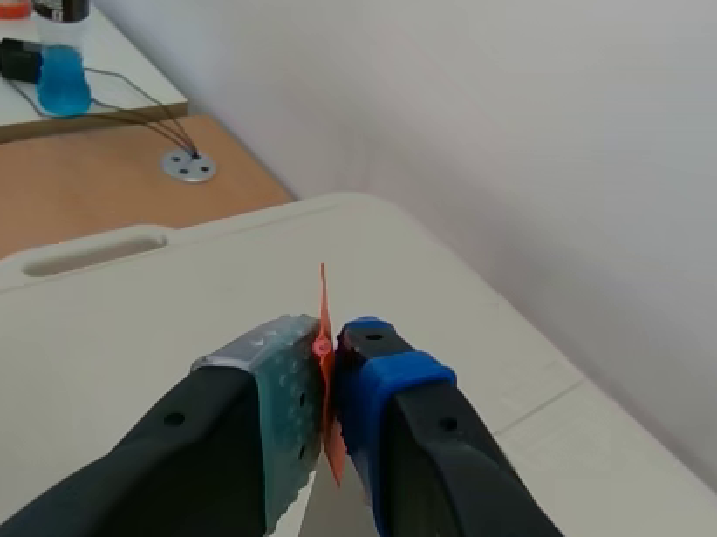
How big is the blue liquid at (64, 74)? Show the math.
Actual span ≈ 9.0 cm
Edges: (64, 46), (64, 115)
Apparent span = 115 - 46 = 69 px
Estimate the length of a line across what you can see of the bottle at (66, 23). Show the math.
Actual span ≈ 6.0 cm
Edges: (38, 26), (87, 22)
Apparent span = sqrt((87 - 38)^2 + (26 - 22)^2) = 49 px
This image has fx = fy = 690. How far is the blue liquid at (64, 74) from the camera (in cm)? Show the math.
Depth = focal length * actual span / apparent span = 690 * 9.0 / 69 = 90.0 cm
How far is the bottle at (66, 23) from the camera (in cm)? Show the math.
Depth = focal length * actual span / apparent span = 690 * 6.0 / 49 = 84.5 cm
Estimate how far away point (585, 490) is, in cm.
45.6
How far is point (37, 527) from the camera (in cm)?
6.7
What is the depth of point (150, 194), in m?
0.884
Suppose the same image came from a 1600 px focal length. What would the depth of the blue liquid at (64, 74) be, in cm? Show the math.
Depth = focal length * actual span / apparent span = 1600 * 9.0 / 69 = 208.7 cm
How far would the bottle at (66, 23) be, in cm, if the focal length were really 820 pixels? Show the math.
Depth = focal length * actual span / apparent span = 820 * 6.0 / 49 = 100.4 cm
